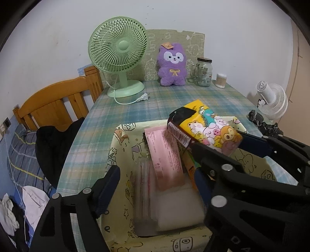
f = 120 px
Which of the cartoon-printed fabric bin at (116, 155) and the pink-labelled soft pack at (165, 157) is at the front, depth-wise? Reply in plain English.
Closer: the cartoon-printed fabric bin
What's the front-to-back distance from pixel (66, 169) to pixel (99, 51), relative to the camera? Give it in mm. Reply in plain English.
Just about 60mm.
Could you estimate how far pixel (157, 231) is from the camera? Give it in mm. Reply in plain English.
Roughly 123mm from the viewpoint.
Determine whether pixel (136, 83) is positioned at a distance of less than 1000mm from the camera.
Yep
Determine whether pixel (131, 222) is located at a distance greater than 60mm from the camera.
Yep
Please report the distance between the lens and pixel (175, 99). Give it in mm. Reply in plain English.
Close to 416mm.
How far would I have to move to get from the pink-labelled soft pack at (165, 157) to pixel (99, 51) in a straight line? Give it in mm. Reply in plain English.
About 370mm.
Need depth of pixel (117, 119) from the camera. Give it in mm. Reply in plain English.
Around 344mm.
